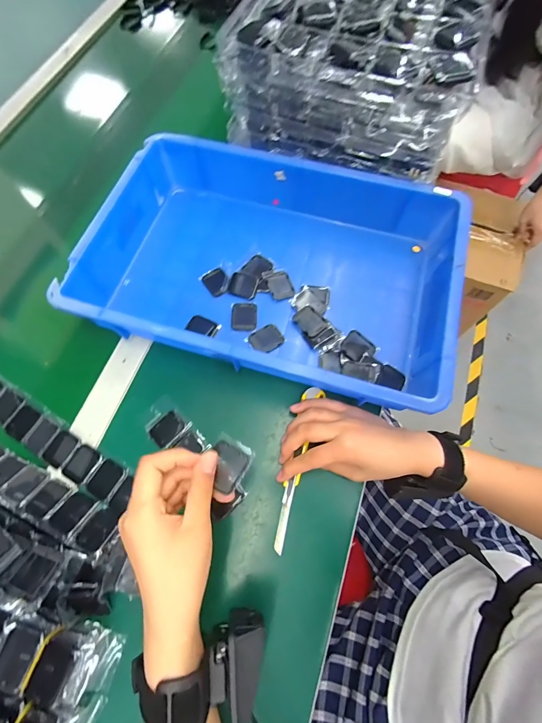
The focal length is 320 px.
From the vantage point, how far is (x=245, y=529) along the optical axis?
363mm

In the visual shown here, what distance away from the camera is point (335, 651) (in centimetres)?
46.2

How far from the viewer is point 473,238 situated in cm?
84.8

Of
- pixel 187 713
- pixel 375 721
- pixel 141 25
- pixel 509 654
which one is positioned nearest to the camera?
pixel 187 713

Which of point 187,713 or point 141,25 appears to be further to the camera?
point 141,25

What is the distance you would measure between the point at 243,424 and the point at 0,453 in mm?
283

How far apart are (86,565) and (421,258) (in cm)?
54.7

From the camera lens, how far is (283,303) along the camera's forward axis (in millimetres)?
429

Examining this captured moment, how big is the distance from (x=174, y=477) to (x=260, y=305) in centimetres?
24.5

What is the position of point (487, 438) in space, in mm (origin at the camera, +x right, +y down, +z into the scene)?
(714, 255, 1063)

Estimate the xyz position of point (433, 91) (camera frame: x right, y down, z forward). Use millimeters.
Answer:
(183, -305, 363)

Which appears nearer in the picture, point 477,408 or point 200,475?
point 200,475

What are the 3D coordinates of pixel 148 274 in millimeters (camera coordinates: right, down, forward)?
(-172, -122, 454)

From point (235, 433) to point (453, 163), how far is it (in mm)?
924

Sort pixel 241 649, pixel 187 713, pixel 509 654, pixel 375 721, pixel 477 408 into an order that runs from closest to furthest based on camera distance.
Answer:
pixel 187 713 → pixel 241 649 → pixel 509 654 → pixel 375 721 → pixel 477 408

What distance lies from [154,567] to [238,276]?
1.110 feet

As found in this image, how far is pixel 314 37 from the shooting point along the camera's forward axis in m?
0.40

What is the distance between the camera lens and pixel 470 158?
2.905 ft

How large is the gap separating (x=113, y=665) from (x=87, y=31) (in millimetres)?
1094

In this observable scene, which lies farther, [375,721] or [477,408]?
[477,408]

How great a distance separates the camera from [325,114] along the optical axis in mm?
415

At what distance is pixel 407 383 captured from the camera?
0.39 metres

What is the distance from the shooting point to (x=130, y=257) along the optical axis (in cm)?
45.1
